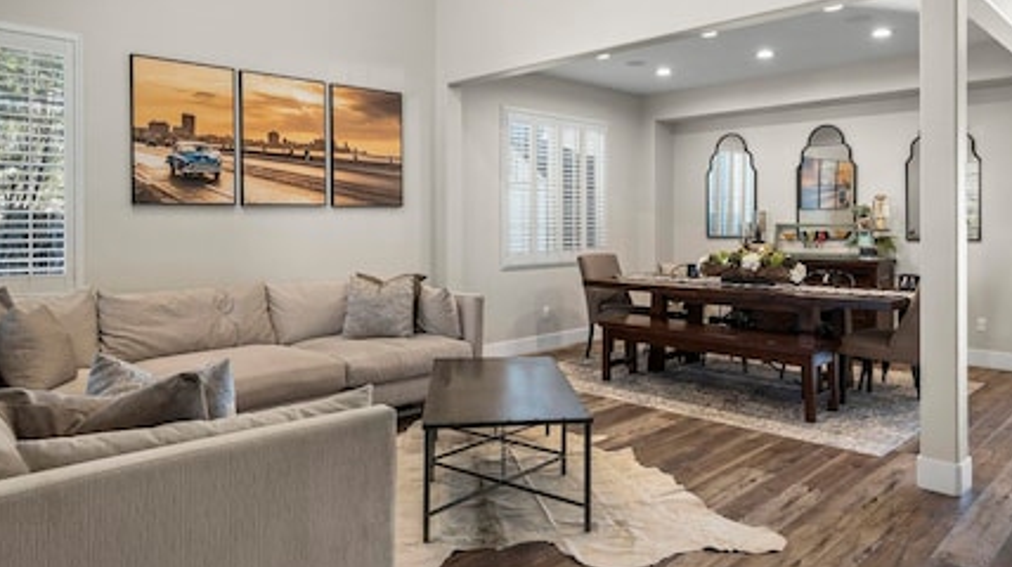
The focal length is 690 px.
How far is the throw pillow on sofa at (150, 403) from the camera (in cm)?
174.1
